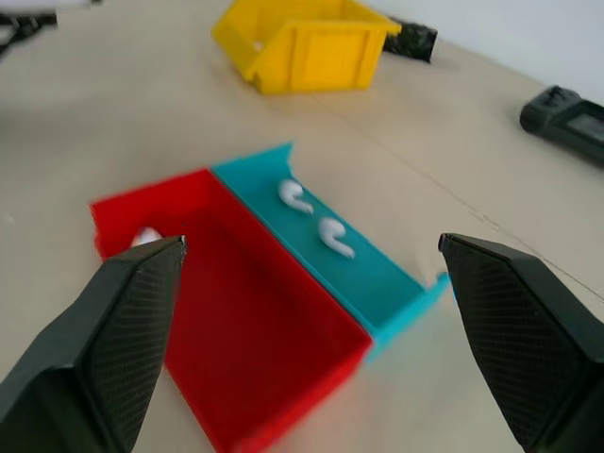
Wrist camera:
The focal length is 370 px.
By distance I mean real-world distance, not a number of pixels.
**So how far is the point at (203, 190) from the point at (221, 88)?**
Close to 0.217 metres.

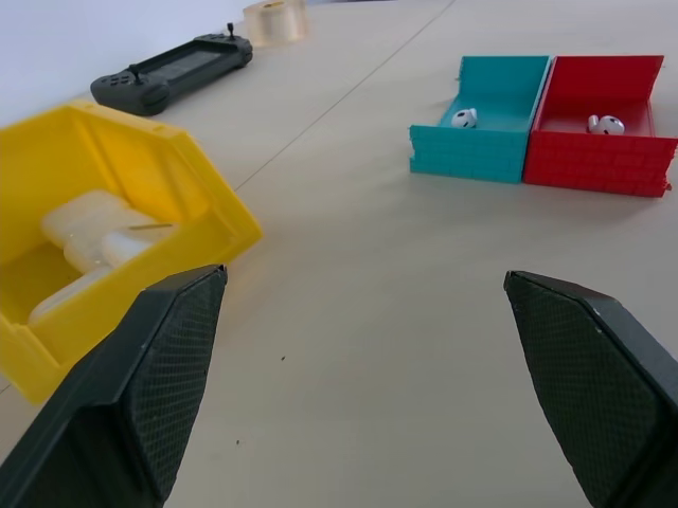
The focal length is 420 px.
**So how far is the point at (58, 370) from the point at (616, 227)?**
Close to 0.342 metres.

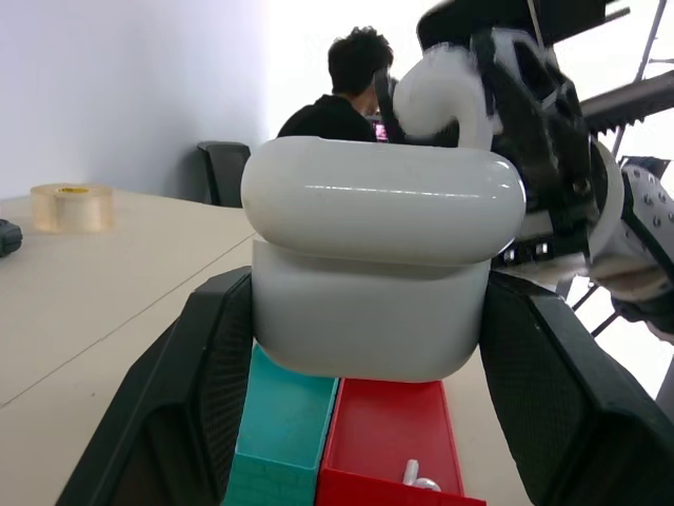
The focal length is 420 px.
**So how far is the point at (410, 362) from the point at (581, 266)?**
Close to 0.102 metres.

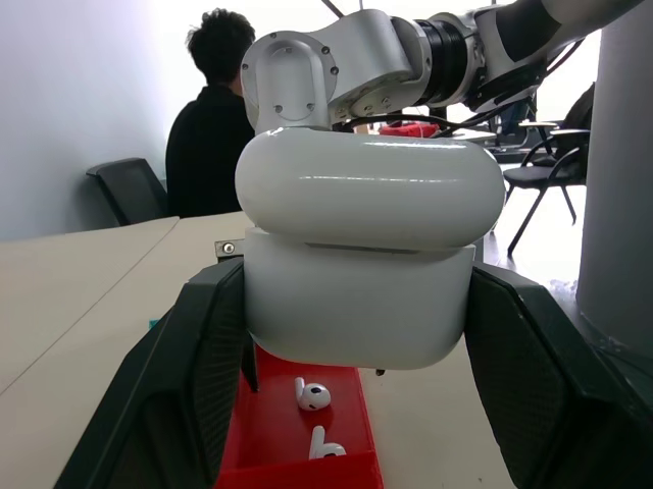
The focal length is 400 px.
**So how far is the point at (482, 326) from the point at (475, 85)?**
Close to 0.279 metres.

